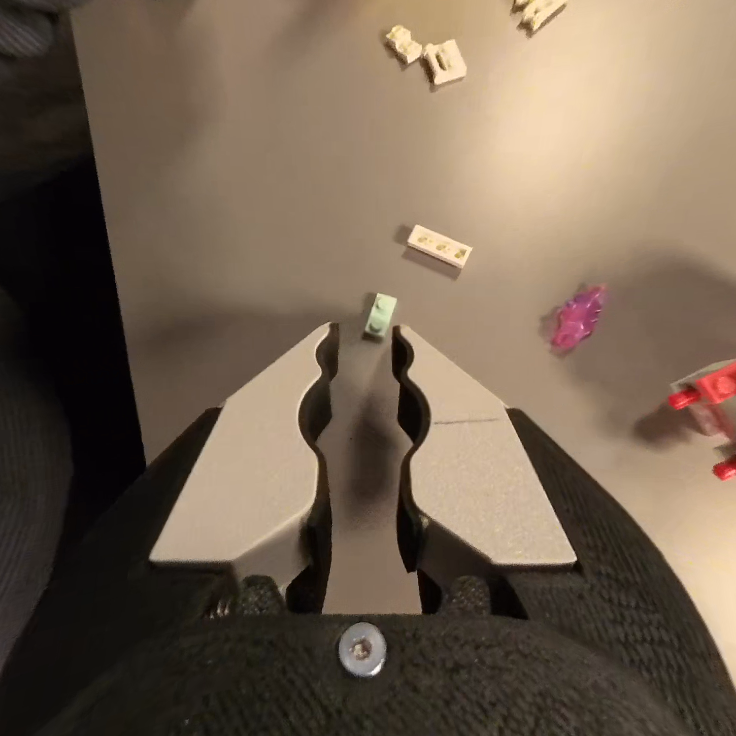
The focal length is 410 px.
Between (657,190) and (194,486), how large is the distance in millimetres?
195

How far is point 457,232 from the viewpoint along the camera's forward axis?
167mm

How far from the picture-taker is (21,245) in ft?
0.900

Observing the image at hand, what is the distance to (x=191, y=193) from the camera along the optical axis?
178 millimetres

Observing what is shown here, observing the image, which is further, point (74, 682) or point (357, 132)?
point (357, 132)

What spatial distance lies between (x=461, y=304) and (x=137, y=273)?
137mm

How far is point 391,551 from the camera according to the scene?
0.149m

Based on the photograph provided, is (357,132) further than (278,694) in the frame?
Yes

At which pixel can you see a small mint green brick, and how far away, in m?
[380,315], 0.159 m

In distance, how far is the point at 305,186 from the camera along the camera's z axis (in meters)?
0.175

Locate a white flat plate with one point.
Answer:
(439,243)

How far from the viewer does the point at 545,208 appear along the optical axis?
0.165 metres

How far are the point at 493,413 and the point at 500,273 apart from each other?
0.087 m

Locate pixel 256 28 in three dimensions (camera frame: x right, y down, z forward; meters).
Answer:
(-0.052, -0.159, 0.189)

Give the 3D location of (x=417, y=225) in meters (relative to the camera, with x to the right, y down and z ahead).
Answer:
(0.020, -0.057, 0.163)

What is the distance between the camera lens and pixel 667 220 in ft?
0.527

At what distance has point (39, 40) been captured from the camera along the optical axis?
0.655ft

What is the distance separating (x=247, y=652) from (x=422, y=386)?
2.62 inches
